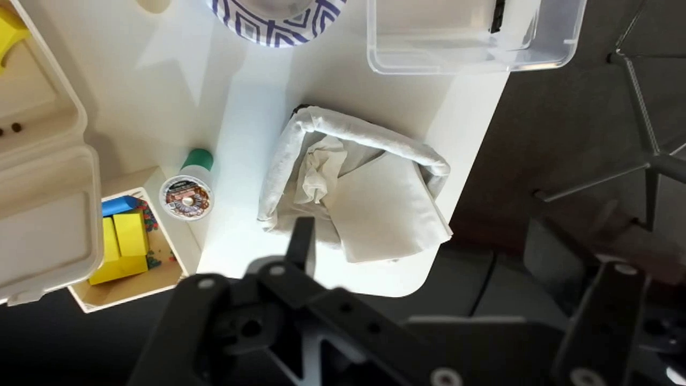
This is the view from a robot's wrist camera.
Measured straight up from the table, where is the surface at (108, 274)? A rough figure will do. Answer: approximately 3 cm
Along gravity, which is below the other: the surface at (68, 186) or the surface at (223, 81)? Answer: the surface at (223, 81)
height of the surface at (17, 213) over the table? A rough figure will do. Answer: approximately 5 cm
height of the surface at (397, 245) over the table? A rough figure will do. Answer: approximately 10 cm
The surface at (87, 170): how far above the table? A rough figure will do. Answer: approximately 5 cm
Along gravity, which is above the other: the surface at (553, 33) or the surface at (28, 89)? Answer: the surface at (553, 33)
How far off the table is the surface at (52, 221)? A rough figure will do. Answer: approximately 7 cm
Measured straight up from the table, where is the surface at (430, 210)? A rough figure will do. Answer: approximately 10 cm
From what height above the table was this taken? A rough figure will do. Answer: approximately 47 cm
